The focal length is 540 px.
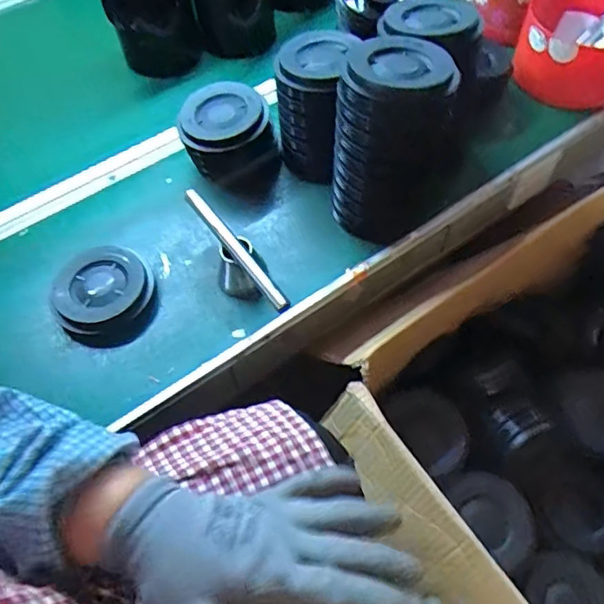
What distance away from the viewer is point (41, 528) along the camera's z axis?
0.292 meters

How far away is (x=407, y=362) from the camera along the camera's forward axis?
2.456ft

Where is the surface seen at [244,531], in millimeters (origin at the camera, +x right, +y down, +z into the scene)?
(-33, 133, 314)

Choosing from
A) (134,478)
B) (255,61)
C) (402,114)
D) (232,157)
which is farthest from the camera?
(255,61)

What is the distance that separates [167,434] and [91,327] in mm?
205

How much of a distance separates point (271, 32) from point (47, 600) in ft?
3.487

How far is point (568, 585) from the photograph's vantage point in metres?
0.655

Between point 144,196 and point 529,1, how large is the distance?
0.652m

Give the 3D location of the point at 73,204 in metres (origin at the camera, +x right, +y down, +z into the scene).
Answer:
(-0.308, -0.132, 0.732)

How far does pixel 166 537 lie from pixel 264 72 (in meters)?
0.723

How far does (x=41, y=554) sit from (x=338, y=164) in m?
0.531

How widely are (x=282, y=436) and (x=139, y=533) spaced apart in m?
0.171

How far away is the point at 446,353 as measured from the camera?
0.754m

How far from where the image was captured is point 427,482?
56.4cm

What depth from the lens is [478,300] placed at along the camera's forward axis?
2.430ft

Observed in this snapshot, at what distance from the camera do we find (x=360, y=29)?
795mm

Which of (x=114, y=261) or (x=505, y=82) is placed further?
(x=505, y=82)

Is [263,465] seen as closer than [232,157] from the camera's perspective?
Yes

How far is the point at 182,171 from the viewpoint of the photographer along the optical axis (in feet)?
2.455

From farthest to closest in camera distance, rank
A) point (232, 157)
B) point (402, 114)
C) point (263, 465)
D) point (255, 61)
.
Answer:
1. point (255, 61)
2. point (232, 157)
3. point (402, 114)
4. point (263, 465)

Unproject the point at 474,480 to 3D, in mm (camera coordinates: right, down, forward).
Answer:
(220, 228, 696)

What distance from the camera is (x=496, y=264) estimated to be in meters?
0.700

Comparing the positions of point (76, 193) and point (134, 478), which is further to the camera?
point (76, 193)
